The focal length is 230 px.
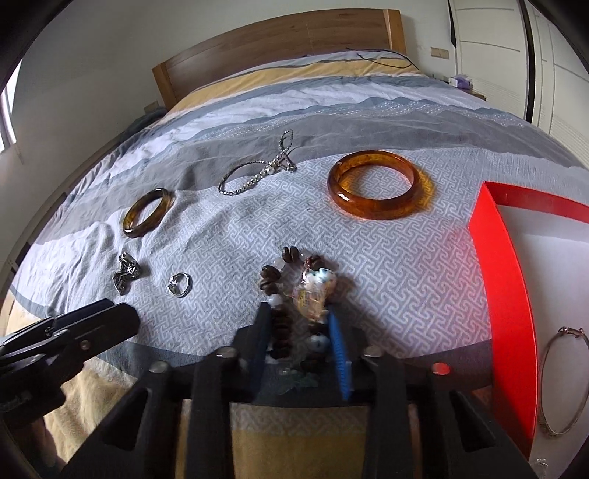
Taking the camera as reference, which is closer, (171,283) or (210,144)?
(171,283)

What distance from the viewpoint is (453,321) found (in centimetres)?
8.7

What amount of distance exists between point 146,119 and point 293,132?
69.03 inches

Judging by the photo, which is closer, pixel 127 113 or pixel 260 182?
pixel 260 182

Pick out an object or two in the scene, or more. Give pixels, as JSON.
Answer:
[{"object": "thin wire bangle", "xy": [563, 380]}, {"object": "open red box", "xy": [504, 276]}, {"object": "wooden headboard", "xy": [280, 41]}]

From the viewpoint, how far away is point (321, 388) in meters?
0.09

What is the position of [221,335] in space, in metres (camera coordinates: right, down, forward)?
(-0.042, 0.045, 0.111)

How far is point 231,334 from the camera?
11.1cm

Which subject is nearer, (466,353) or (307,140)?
(466,353)

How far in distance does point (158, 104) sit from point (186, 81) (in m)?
0.37

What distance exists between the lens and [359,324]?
100 millimetres

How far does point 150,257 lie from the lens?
0.17 metres

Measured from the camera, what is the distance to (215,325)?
0.12 metres

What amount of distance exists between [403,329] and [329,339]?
35 mm

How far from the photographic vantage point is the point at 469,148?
174 millimetres

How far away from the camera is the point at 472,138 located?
192 millimetres

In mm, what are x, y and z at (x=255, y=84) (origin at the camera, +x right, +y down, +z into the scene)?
(-224, -837, 905)

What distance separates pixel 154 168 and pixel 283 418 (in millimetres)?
422
